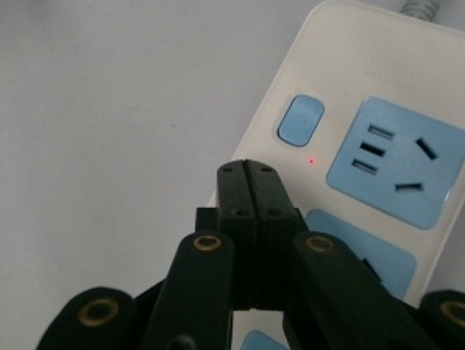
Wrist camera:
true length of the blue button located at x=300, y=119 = 18 millimetres.
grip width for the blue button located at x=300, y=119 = 12 millimetres.
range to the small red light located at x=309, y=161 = 113 millimetres.
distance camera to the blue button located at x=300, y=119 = 117 millimetres.
